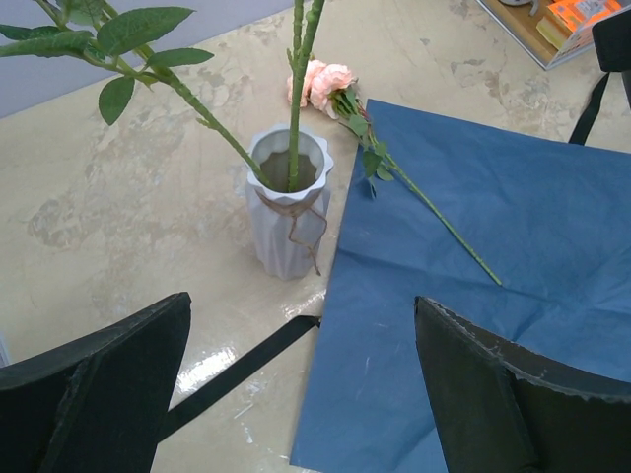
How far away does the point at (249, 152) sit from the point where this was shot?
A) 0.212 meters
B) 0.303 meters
B)
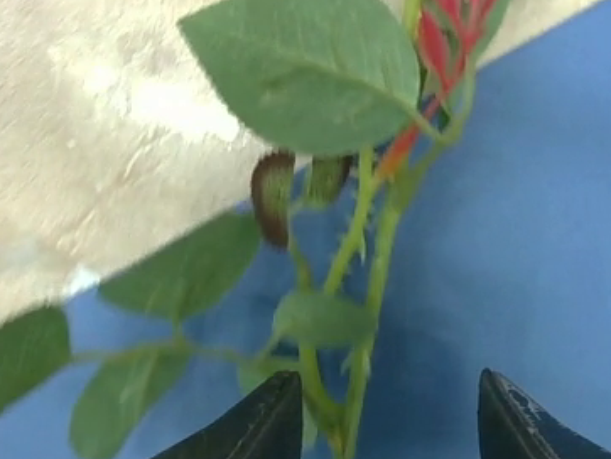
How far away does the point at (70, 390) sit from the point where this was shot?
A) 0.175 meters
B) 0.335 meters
A)
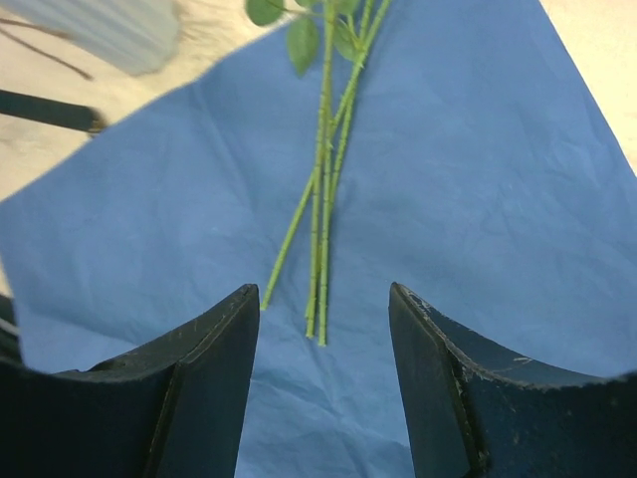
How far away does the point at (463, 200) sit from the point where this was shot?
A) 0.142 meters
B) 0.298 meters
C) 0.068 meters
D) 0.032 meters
B)
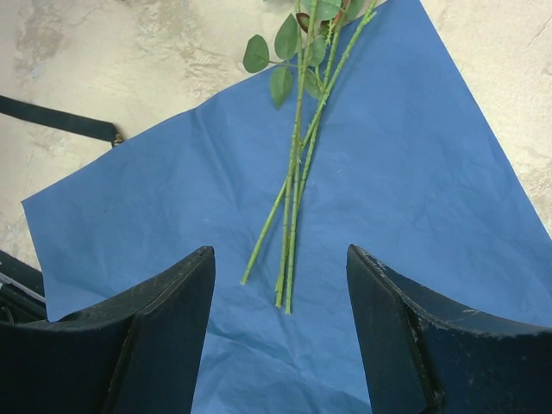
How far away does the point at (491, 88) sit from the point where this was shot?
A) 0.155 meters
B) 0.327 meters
B)
